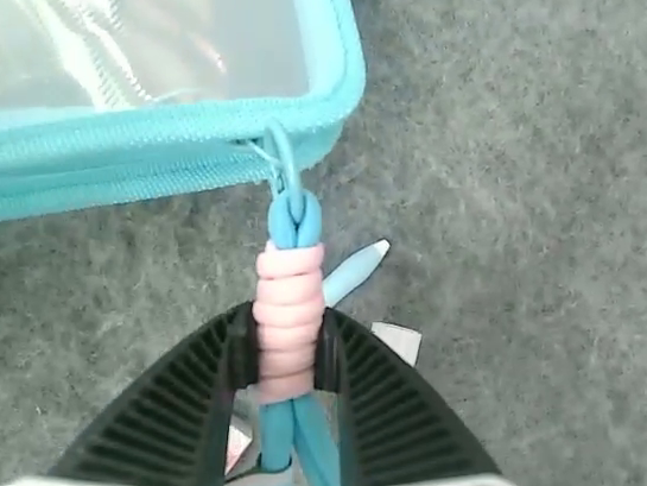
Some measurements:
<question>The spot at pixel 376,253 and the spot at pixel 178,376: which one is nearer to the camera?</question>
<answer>the spot at pixel 178,376</answer>
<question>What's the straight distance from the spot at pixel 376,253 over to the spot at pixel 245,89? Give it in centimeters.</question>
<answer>8.5 cm</answer>
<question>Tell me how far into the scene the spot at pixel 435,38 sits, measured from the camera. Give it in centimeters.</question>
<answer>23.0 cm</answer>
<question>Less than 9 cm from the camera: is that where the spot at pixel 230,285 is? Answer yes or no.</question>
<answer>no</answer>
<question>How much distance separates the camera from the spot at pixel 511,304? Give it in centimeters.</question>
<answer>23.0 cm</answer>
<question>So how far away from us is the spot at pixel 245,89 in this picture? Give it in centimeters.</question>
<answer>21.3 cm</answer>
